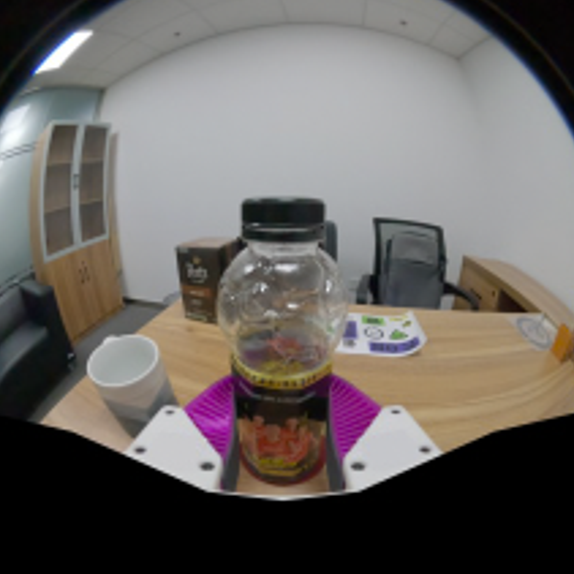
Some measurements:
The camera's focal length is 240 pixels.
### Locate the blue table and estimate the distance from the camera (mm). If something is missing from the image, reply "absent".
absent

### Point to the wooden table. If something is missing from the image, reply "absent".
(469, 384)

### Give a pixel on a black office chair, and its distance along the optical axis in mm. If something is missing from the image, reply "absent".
(409, 259), 1011 millimetres

